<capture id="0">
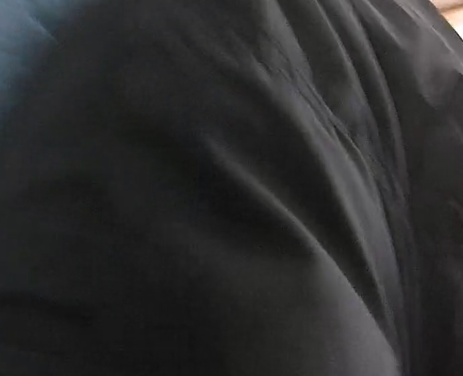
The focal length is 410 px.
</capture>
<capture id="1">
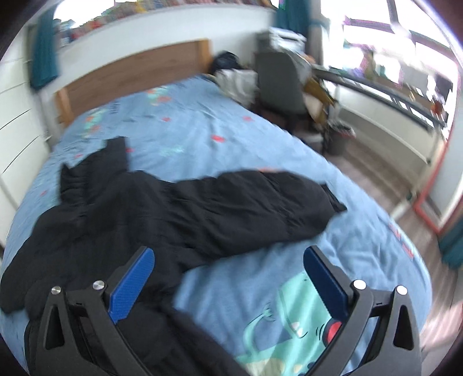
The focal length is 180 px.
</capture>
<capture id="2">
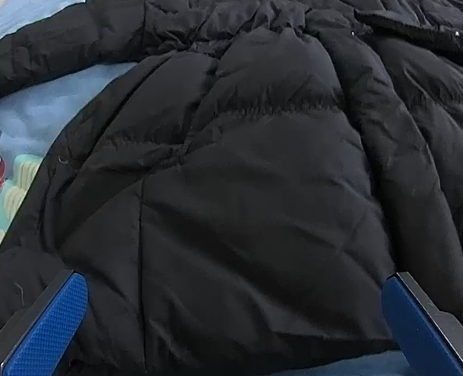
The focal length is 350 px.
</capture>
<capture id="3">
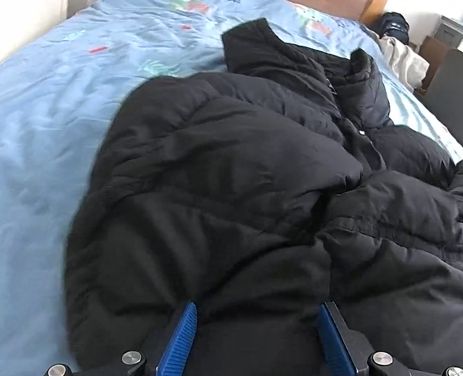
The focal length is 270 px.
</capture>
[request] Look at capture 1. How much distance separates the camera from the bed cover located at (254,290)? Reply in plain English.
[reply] The bed cover located at (254,290) has a depth from the camera of 239 mm.
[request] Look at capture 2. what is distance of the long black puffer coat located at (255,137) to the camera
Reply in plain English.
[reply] The camera is separated from the long black puffer coat located at (255,137) by 243 mm.
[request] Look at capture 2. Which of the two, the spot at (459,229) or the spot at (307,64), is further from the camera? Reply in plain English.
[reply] Of the spot at (459,229) and the spot at (307,64), the one sitting further away is the spot at (307,64).
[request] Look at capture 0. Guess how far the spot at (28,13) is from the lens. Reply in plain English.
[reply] In camera coordinates, the spot at (28,13) has a depth of 105 mm.
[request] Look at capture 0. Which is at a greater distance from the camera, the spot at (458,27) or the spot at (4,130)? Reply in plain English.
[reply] Ranking the spot at (458,27) and the spot at (4,130) by depth, the farther comes out as the spot at (458,27).
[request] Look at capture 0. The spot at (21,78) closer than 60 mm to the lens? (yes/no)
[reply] no
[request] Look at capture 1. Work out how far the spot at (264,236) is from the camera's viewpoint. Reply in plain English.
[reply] Looking through the camera, the spot at (264,236) is about 260 mm away.
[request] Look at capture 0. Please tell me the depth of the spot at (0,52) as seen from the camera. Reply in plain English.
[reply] The depth of the spot at (0,52) is 94 mm.
